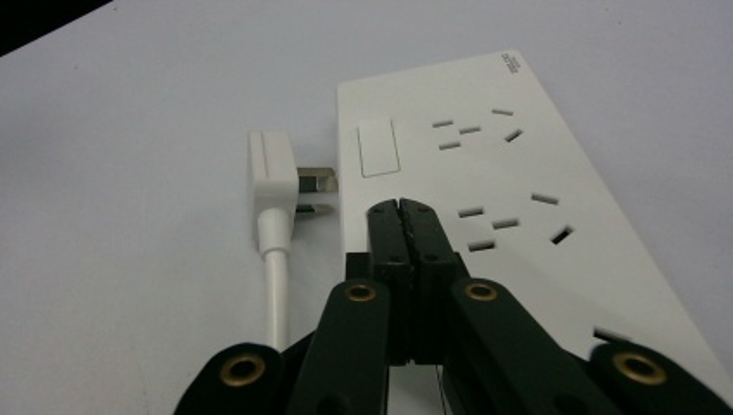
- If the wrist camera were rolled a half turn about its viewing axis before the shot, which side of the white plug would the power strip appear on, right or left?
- left
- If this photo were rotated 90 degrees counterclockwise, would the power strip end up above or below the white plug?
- above
